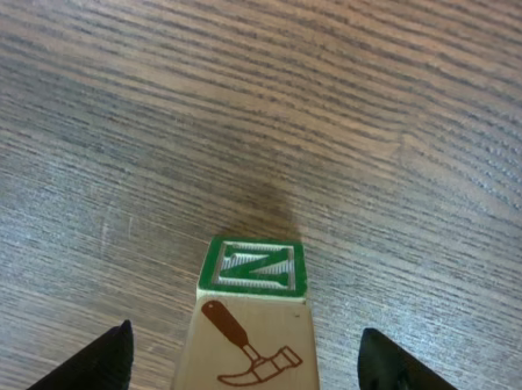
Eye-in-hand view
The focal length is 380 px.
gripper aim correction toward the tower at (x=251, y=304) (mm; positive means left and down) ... (-2, -11)
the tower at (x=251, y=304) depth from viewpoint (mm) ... 92
